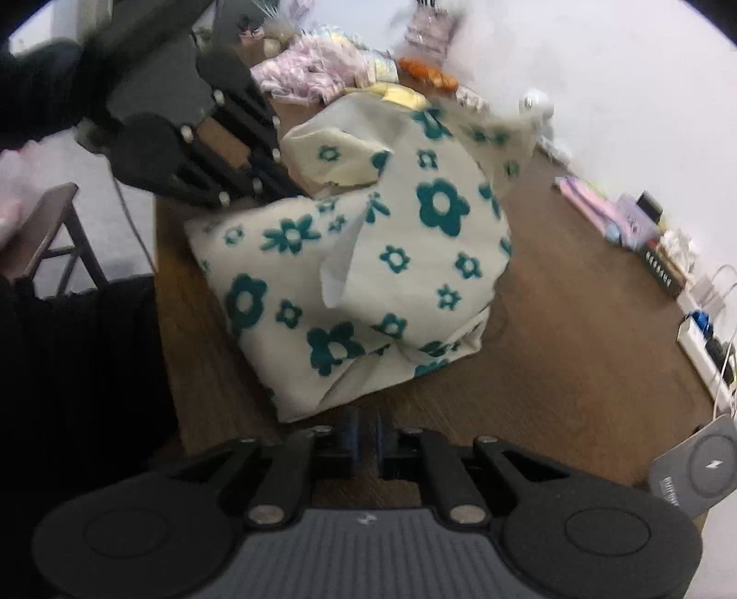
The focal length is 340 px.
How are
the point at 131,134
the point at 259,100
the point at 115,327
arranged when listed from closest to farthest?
the point at 131,134 → the point at 259,100 → the point at 115,327

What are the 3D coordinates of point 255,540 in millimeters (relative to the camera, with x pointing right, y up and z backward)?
(-20, -36, -48)

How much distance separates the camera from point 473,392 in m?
0.210

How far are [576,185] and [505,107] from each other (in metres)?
0.423

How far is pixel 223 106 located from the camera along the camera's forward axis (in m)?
0.175

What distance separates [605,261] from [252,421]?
18.97 inches

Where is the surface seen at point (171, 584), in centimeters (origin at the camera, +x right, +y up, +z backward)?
(-3.0, -3.8, -3.4)

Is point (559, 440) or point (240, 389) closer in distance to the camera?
point (240, 389)

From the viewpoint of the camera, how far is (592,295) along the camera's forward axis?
328 mm

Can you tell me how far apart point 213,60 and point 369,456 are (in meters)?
0.271

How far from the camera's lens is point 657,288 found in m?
0.433

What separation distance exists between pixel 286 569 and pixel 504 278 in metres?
0.294

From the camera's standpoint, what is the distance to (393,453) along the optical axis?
0.090 metres

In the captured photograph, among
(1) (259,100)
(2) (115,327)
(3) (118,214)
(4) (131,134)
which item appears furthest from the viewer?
(3) (118,214)

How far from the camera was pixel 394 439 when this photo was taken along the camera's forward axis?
0.319 ft

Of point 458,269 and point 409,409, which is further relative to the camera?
point 409,409

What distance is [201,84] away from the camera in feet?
0.524

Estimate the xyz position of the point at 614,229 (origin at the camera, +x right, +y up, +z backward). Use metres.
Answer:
(0.398, 0.168, -0.444)

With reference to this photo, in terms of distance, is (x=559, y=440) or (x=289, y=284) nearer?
(x=289, y=284)

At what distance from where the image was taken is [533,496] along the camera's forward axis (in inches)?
2.29

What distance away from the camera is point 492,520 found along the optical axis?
0.178ft

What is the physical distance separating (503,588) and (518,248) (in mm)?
348

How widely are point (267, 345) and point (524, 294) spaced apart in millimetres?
230
